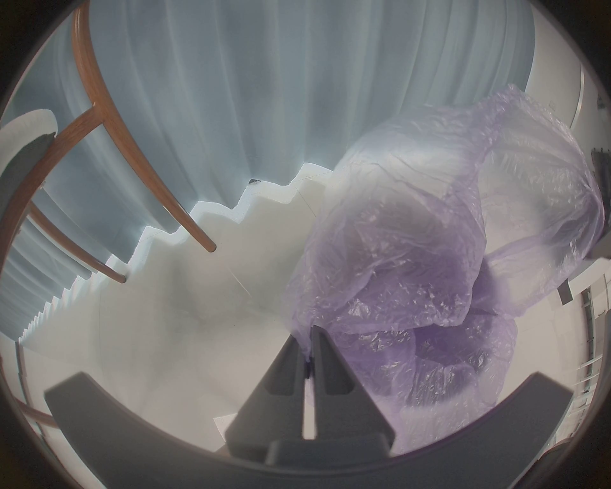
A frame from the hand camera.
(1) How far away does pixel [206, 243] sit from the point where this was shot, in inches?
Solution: 14.8 in or so.
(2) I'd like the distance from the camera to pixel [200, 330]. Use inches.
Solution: Close to 12.1 in.
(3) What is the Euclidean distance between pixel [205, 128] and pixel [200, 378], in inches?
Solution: 20.9 in or so.
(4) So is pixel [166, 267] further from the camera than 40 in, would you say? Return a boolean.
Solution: False
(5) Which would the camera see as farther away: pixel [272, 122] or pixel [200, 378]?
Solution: Pixel [272, 122], by depth.
